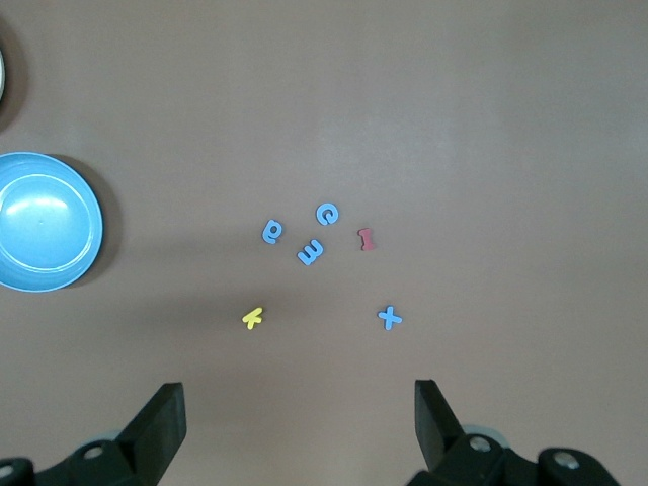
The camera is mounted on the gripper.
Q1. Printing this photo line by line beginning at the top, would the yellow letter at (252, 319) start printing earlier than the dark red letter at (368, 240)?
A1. no

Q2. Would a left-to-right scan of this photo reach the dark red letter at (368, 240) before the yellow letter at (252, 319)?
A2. no

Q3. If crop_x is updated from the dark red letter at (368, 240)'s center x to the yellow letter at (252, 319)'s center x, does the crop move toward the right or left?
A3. left

